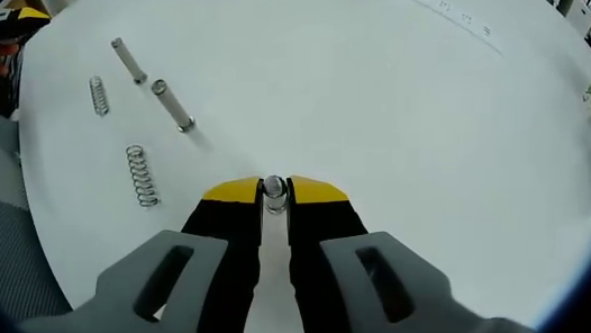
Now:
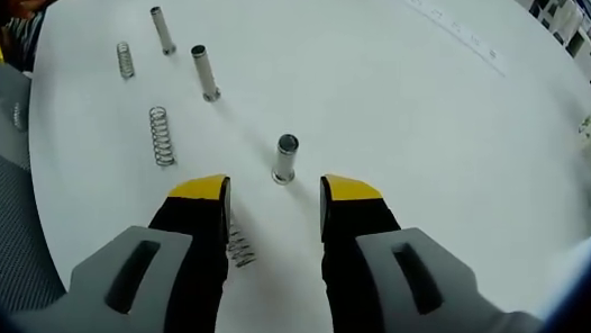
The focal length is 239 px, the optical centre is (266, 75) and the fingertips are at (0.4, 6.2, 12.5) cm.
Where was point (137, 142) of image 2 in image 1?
[120, 179]
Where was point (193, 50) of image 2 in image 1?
[154, 86]
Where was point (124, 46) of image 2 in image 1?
[96, 81]
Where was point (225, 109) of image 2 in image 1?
[201, 138]
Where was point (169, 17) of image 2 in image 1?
[134, 45]
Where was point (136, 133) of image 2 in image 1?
[119, 170]
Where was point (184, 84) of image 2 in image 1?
[158, 117]
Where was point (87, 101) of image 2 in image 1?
[68, 143]
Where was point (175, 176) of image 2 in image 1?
[161, 214]
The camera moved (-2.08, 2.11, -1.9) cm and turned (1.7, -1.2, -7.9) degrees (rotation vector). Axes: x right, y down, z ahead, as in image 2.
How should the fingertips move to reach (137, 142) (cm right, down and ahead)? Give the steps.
Match in image 1: (120, 179)
Lens distortion: too large to triangulate
Estimated depth: about 18.4 cm
Right of the camera: about -11.4 cm
Down from the camera: about 5.9 cm
Offset = (right, down, depth) - fingertips = (-11.4, 5.9, 18.4) - (0.4, 6.2, 12.5) = (-11.8, -0.3, 5.9) cm
Between the fingers? no
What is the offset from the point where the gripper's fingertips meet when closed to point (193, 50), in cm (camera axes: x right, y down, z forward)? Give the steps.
Match in image 1: (154, 86)
Lens distortion: too large to triangulate
Estimated depth: about 17.7 cm
Right of the camera: about -5.6 cm
Down from the camera: about -2.0 cm
Offset = (right, down, depth) - fingertips = (-5.6, -2.0, 17.7) - (0.4, 6.2, 12.5) = (-6.0, -8.2, 5.2) cm
Between the fingers? no
